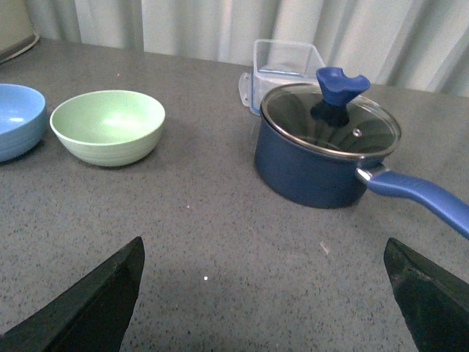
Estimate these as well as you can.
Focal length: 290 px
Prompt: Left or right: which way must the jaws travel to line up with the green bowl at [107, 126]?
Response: Left, I think.

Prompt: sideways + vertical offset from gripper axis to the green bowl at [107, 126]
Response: It's 19 cm left and 7 cm down.

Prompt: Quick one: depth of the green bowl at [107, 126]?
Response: Estimated at 42 cm.

